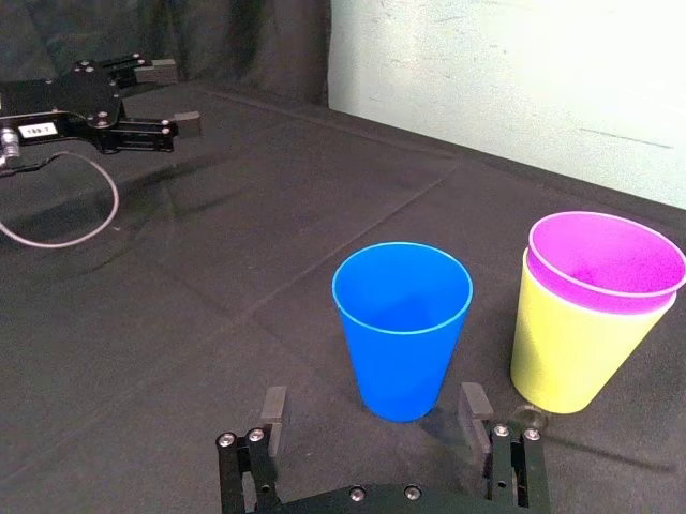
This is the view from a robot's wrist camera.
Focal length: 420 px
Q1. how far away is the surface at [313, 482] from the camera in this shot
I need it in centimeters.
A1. approximately 20.6cm

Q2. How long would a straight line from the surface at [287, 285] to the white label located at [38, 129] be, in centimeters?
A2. approximately 21.0cm

